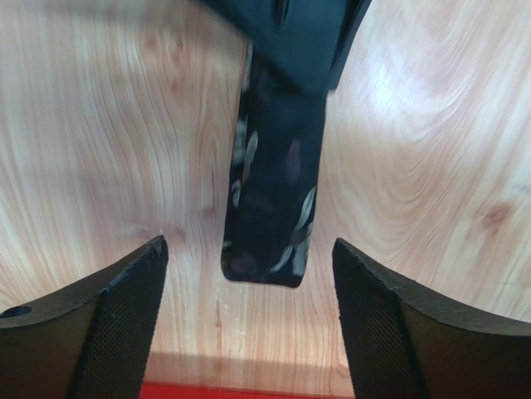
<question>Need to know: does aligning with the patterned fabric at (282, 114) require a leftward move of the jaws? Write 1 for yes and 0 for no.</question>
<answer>0</answer>
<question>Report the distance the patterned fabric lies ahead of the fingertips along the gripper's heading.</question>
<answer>Estimated 26 mm.</answer>
